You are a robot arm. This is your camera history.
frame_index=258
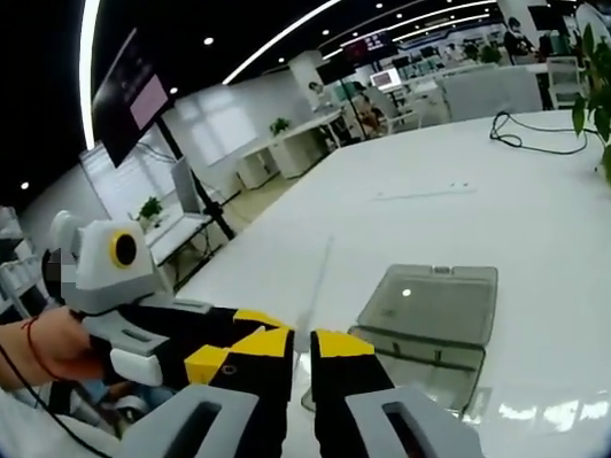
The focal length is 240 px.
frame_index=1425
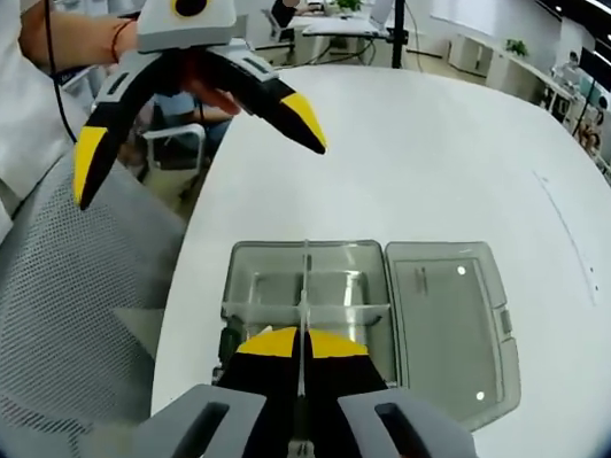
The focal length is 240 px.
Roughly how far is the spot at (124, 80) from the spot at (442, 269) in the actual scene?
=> Straight line: 284 mm.
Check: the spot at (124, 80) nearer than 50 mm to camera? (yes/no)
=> No
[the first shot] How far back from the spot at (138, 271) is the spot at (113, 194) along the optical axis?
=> The spot at (113, 194) is farther by 3472 mm.
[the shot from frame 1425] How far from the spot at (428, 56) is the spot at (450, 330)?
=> roughly 5182 mm
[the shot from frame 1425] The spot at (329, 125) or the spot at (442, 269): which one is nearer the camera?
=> The spot at (442, 269).
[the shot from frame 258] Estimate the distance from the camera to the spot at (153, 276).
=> The camera is 170 mm from the spot at (153, 276).
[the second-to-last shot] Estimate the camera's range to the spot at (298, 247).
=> 581 mm from the camera.
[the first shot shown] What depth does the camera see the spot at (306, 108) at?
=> 5967 mm.
